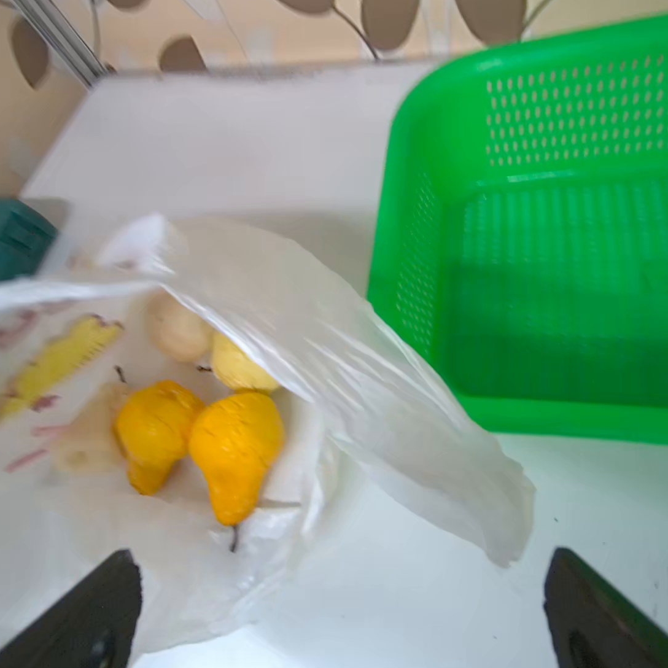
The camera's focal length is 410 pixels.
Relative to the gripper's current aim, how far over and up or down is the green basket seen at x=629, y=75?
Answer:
right by 20.9 centimetres, then up by 11.5 centimetres
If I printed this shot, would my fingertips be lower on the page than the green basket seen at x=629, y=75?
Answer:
yes
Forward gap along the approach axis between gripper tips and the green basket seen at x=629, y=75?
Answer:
28.4 centimetres
